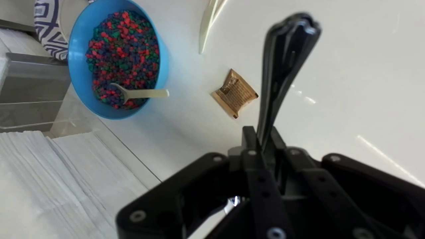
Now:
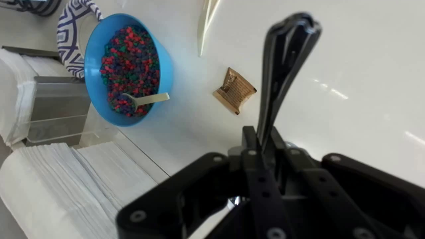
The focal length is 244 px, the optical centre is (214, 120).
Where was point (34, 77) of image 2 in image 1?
[6, 54]
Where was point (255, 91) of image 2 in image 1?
[256, 96]
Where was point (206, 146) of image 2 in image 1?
[200, 148]
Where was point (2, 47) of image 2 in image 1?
out of view
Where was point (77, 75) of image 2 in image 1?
[57, 56]
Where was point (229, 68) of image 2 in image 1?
[231, 70]
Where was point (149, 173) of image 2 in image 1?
[131, 169]
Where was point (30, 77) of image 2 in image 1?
[1, 52]
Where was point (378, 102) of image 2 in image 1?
[375, 120]
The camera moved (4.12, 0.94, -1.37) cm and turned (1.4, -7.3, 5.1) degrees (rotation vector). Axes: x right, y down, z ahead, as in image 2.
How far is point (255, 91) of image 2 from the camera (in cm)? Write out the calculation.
Match in image 1: (256, 96)
Lens distortion: small
Corrected for the turn = (256, 96) rotated by (-1.4, 7.3, -5.1) degrees = (287, 96)
Parallax in x = 287 - 255 = 32 px
Pixels from centre = 287 - 214 = 73 px
Depth = (focal length × move right - pixels from centre × move ahead) / parallax = (244 × 4.12 - 73 × (-1.37)) / 32 = (1005.28 - (-100.01)) / 32 = 1105.29 / 32 = 34.5 cm
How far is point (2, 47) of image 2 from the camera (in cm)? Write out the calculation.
Match in image 1: out of view, so can't triangulate
Depth by eye ≈ 47.3 cm
